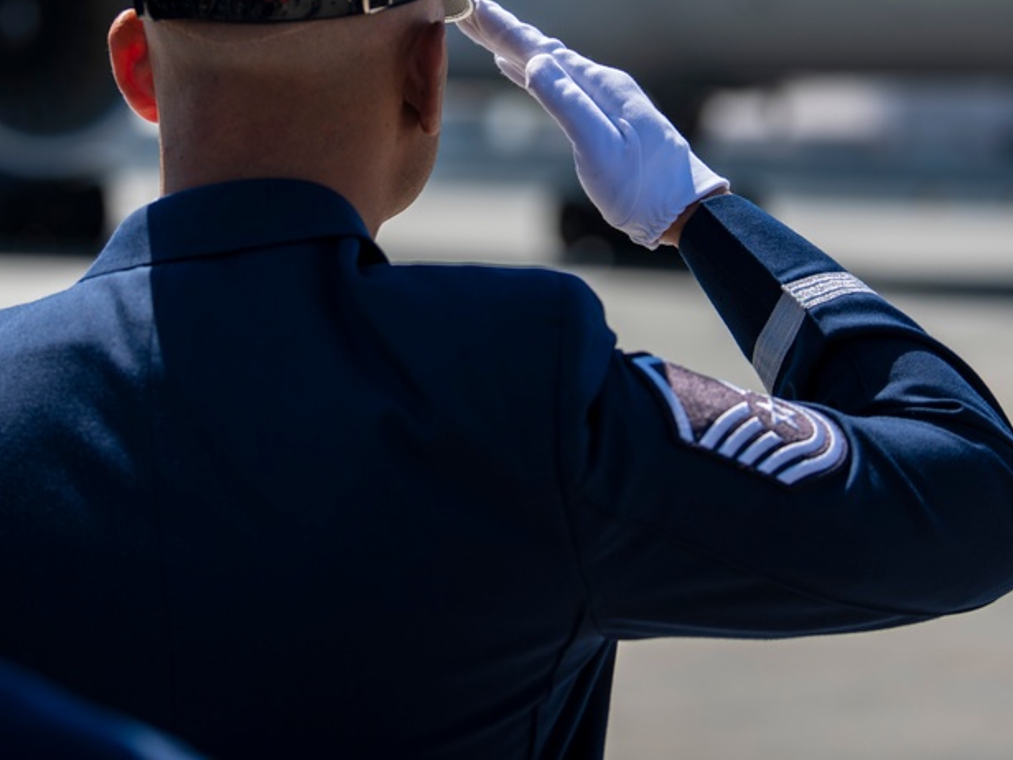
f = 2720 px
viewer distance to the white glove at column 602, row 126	5.6 feet
